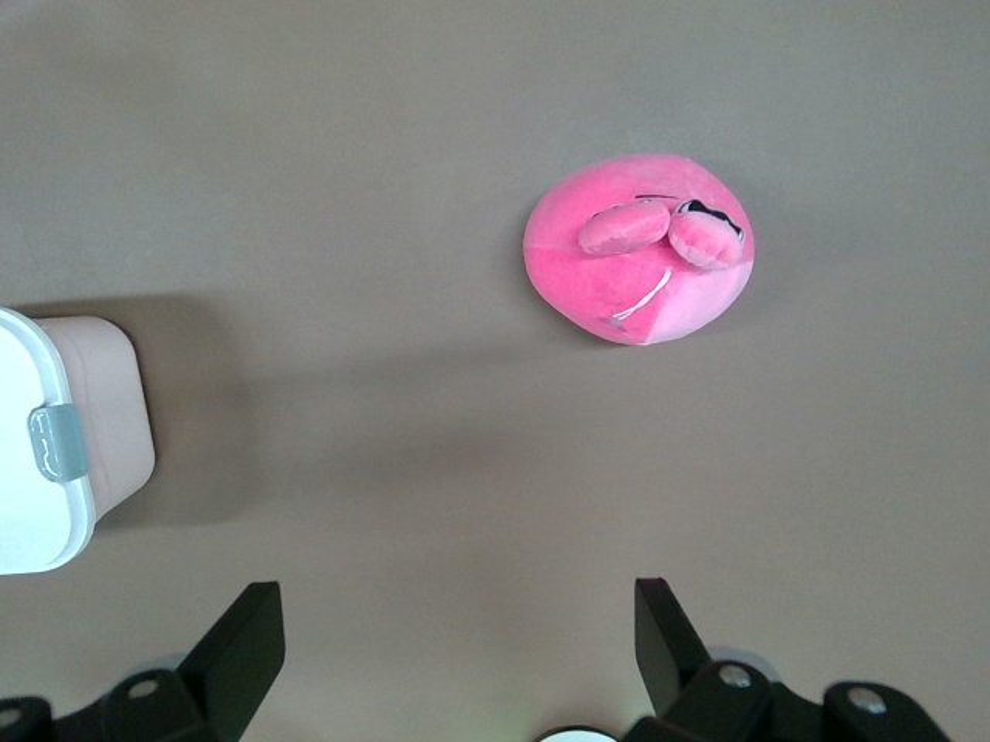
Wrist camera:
<question>In which horizontal direction must the black eye marking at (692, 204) be translated to be centred in the frame?
[1] left
[2] right</question>
<answer>[1] left</answer>
<question>With respect to the picture, does the lid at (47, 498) head down or up to reach the black eye marking?
[1] up
[2] down</question>
<answer>[1] up</answer>
<question>Seen from the wrist camera, is moving the black eye marking toward the lid a move to the right or to the left?
[1] right
[2] left</question>
<answer>[2] left</answer>
